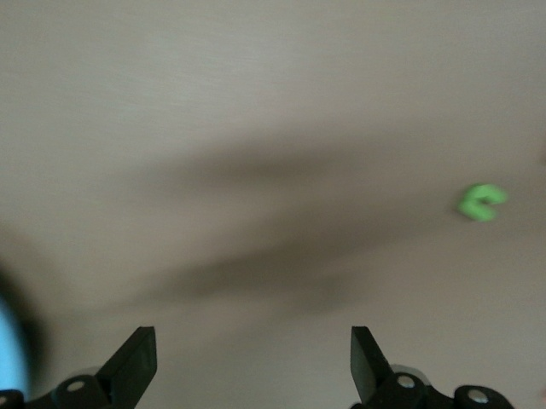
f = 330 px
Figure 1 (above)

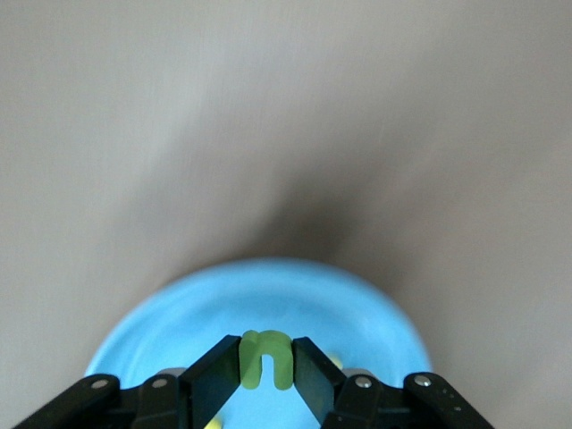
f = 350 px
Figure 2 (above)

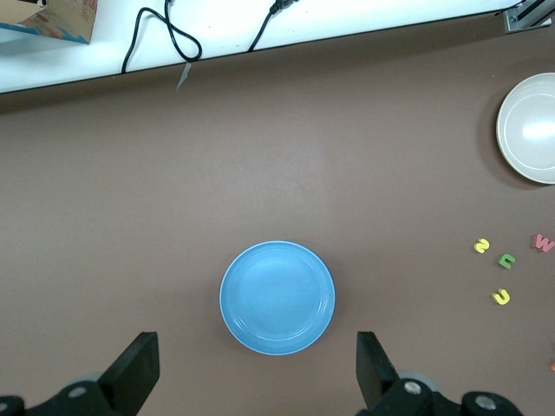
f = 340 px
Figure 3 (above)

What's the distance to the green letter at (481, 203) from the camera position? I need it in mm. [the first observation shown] 234
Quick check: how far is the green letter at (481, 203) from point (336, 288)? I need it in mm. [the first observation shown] 120
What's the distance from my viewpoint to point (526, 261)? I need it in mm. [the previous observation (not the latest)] 218
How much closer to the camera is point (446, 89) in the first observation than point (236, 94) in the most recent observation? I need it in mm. 388
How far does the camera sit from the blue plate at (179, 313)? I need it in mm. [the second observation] 189
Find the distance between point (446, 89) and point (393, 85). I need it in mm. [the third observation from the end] 37
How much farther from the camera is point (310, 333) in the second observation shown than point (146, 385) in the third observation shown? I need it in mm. 66
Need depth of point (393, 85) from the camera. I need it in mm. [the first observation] 211
